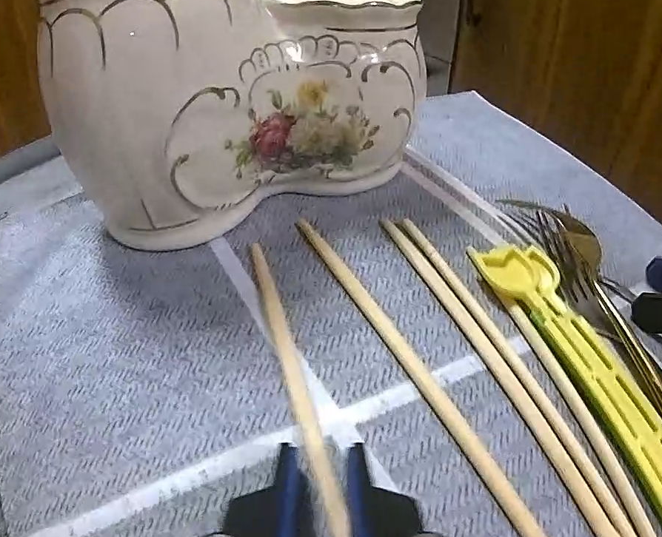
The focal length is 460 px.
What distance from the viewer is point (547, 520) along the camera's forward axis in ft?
0.357

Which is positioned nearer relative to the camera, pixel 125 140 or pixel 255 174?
pixel 125 140

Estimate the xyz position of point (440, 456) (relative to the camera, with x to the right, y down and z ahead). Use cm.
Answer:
(3.4, 5.5, 12.5)

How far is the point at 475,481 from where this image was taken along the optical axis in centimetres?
12.0

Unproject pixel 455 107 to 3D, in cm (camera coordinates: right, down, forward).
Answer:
(9.2, -12.2, 31.7)

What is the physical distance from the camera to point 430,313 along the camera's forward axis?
0.169 metres

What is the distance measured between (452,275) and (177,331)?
10.9cm

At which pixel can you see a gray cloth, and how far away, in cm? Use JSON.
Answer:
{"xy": [87, 346], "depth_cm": 15.2}

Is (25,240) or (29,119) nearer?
(25,240)

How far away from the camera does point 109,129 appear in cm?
14.0

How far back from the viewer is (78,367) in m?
0.144

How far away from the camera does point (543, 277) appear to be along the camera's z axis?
0.177m

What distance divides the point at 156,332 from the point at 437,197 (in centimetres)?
14.9

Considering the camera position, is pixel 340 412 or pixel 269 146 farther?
pixel 269 146

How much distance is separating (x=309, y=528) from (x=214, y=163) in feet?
0.432

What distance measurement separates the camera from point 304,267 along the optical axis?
0.185 m

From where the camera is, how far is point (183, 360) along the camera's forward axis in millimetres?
149

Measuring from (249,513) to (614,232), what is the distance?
0.232 metres
